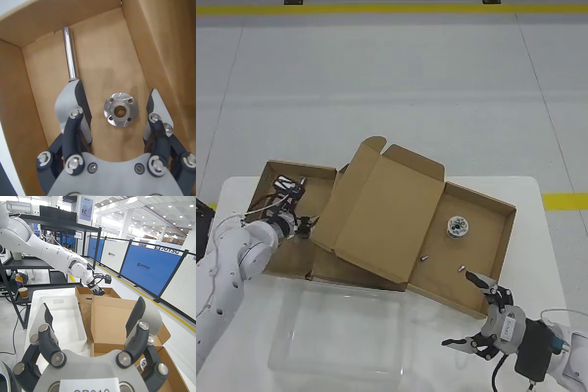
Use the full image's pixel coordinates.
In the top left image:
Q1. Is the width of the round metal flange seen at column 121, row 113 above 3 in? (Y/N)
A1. N

